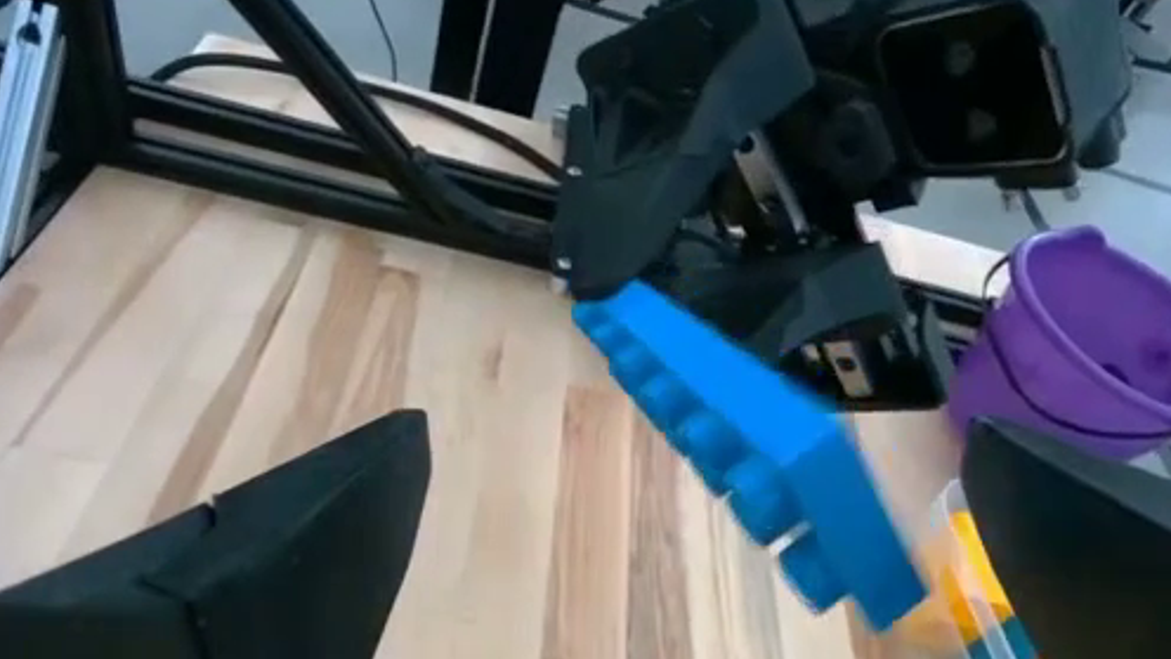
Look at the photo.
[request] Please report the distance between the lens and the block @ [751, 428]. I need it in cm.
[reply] I'd say 9.2 centimeters.
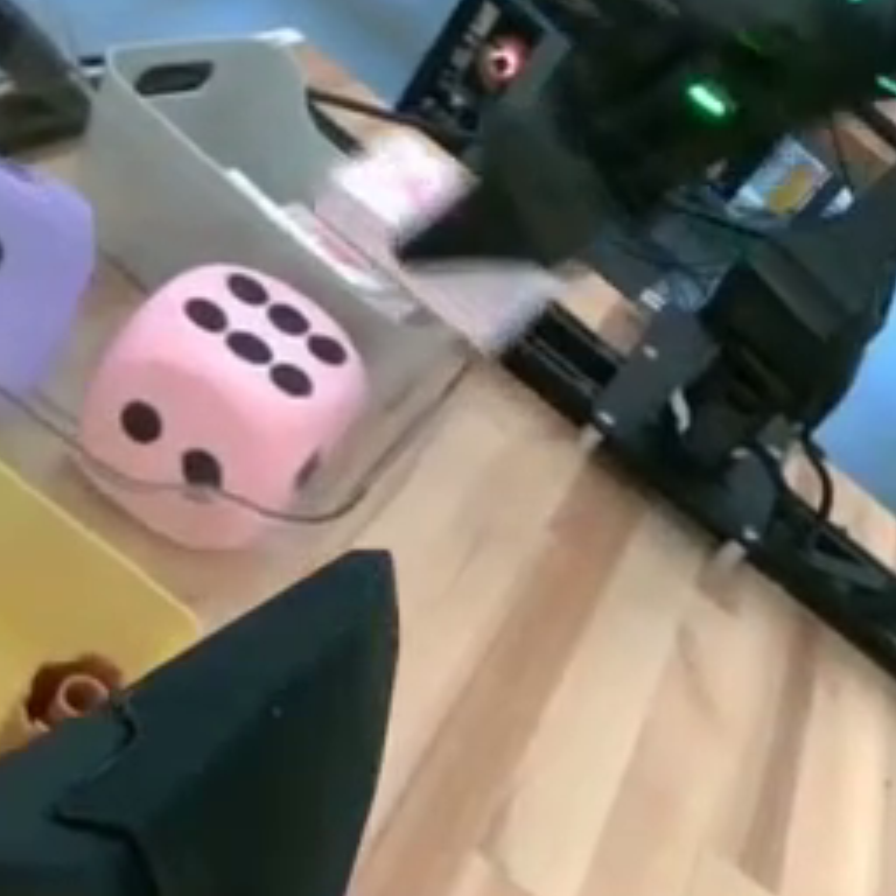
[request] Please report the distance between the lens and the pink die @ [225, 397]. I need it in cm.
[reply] I'd say 39.2 centimeters.
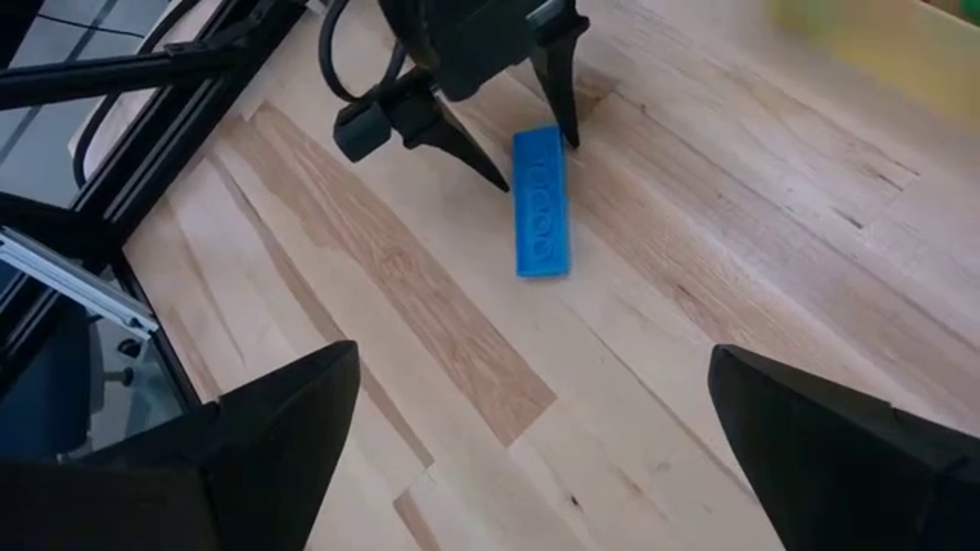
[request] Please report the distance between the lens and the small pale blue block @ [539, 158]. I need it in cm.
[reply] I'd say 32.0 centimeters.
